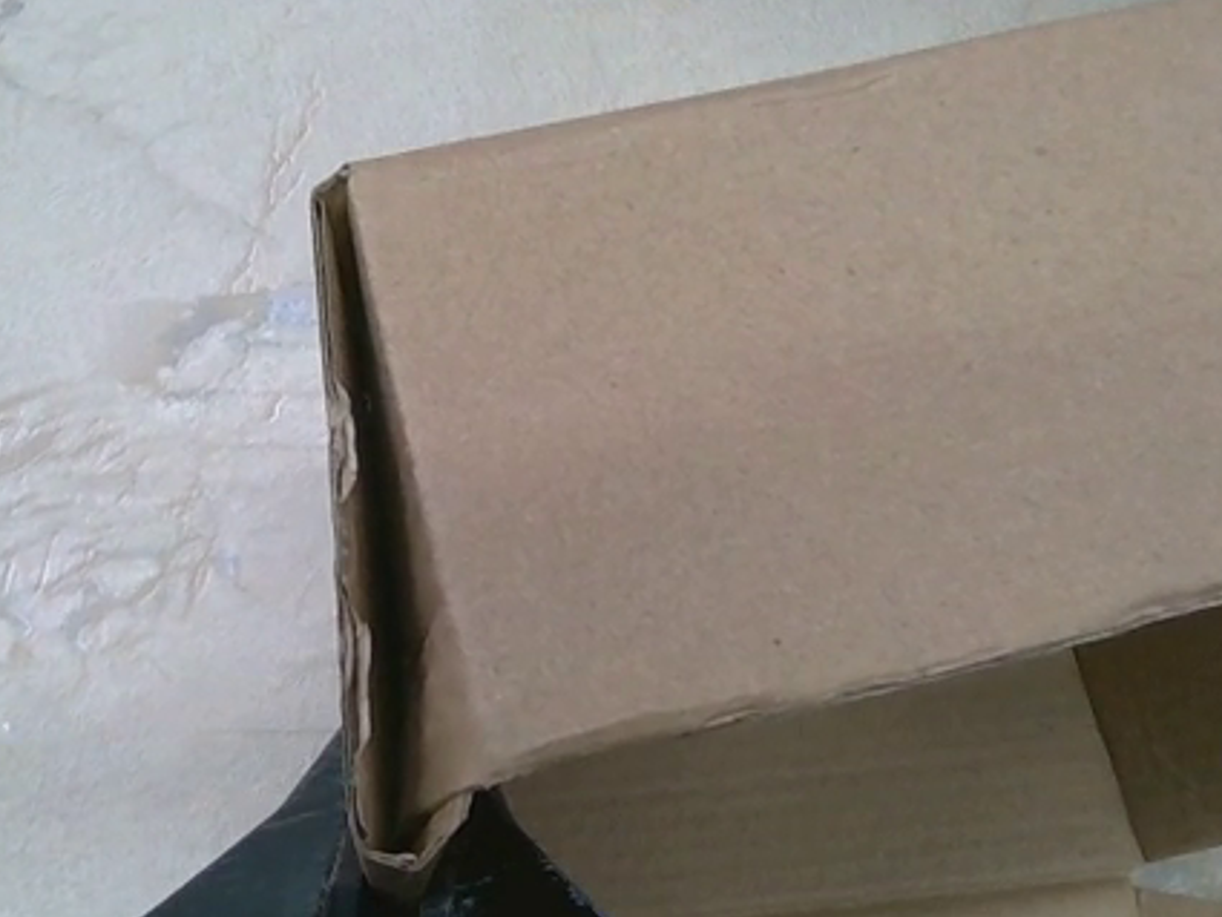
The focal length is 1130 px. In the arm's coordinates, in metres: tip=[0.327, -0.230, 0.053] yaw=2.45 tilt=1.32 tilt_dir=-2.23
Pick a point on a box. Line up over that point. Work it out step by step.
Box: at (852, 458)
Spot straight below the gripper: (458, 829)
Error right in the image ≈ 0.045 m
Error up in the image ≈ 0.000 m
Image right, in the arm's axes = (cos(yaw), sin(yaw)) = (cos(2.45), sin(2.45)) = (-0.770, 0.638)
Image up, in the arm's axes = (-sin(yaw), cos(yaw)) = (-0.638, -0.770)
Move = error right × image right + error up × image up = 0.045 × (-0.770, 0.638) + 0.000 × (-0.638, -0.770) = (-0.035, 0.029) m
New position = tip + move = (0.327, -0.230) + (-0.035, 0.029) = (0.292, -0.201) m
Length of the move = √((-0.035)² + 0.029²) = 0.045 m
Lined up to begin with (within 0.02 m)? 0.045 ≥ 0.02, so no
